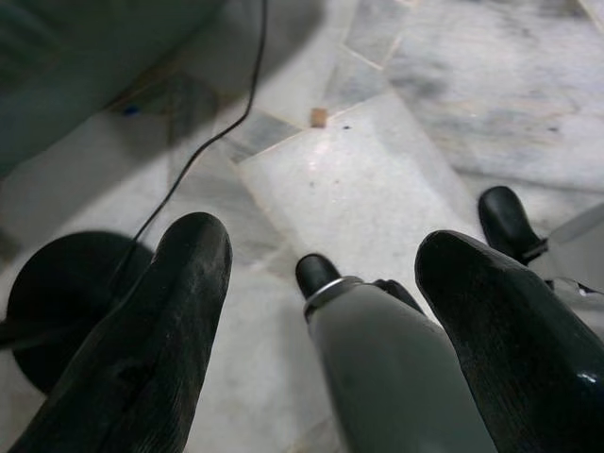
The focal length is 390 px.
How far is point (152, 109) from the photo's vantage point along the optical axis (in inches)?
24.46

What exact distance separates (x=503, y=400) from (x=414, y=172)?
59.0 cm

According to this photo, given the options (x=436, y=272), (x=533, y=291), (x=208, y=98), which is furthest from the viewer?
(x=208, y=98)

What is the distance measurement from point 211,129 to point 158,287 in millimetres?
594

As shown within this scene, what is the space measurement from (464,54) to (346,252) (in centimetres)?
37.8

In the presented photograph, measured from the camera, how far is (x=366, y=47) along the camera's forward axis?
62.5cm

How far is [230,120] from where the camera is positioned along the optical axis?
2.043ft

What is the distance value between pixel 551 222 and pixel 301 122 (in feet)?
1.450

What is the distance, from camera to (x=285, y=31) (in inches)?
24.43

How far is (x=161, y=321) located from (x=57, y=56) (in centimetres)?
36.2

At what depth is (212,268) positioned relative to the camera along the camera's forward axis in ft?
0.272

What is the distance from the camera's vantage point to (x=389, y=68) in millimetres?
626

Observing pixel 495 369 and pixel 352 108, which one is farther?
pixel 352 108

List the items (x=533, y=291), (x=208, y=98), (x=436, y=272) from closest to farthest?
(x=533, y=291)
(x=436, y=272)
(x=208, y=98)

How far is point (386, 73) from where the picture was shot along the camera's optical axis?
0.626m

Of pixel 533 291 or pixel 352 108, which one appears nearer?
pixel 533 291

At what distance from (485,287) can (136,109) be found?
66.1cm

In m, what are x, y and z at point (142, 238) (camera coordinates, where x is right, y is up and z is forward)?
(-0.268, -0.019, 0.627)

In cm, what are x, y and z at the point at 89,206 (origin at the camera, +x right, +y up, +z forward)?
(-35.6, 3.3, 62.8)

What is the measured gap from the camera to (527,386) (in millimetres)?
62

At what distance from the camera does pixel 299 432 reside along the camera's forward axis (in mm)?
631

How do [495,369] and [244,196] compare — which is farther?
[244,196]

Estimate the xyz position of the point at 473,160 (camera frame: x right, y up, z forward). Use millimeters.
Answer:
(274, 108, 628)
